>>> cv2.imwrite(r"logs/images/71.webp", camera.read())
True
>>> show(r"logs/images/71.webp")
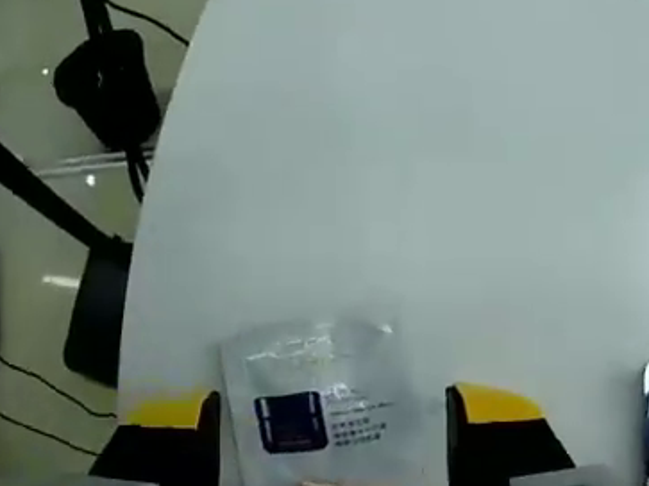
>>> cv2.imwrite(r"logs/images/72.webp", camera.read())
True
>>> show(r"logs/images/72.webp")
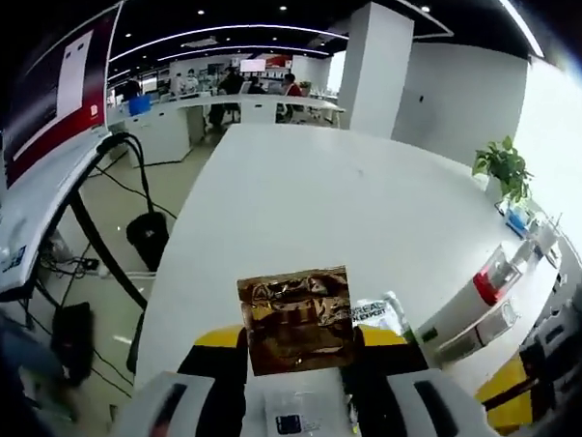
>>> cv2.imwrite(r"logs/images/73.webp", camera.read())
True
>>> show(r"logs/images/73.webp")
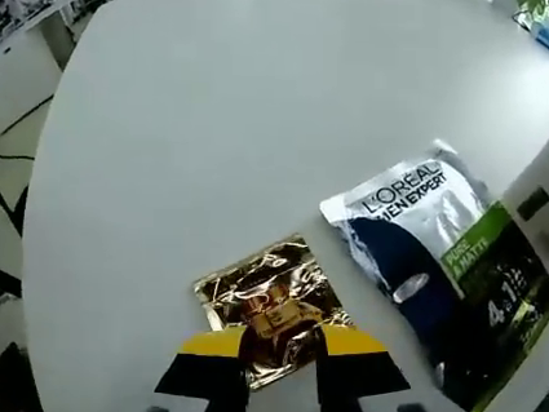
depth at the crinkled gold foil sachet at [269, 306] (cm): 12.9
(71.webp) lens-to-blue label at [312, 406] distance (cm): 12.6
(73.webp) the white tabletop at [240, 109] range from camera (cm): 20.3
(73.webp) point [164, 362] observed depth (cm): 11.5
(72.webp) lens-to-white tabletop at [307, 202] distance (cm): 41.0
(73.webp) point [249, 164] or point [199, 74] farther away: point [199, 74]
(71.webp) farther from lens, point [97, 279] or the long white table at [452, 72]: point [97, 279]
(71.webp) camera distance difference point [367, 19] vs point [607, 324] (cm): 5.9
